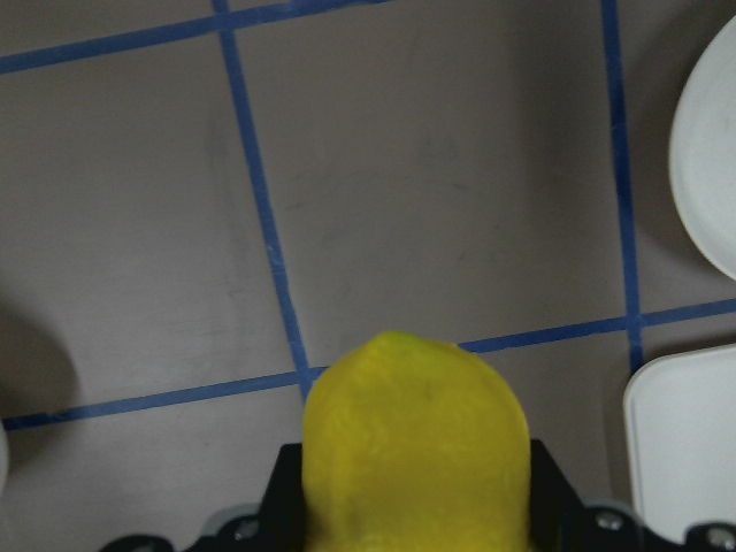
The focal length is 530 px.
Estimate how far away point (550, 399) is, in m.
0.39
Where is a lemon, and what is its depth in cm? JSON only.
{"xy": [418, 462], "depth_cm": 12.0}
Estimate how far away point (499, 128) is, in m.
0.35
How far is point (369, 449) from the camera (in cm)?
12.1
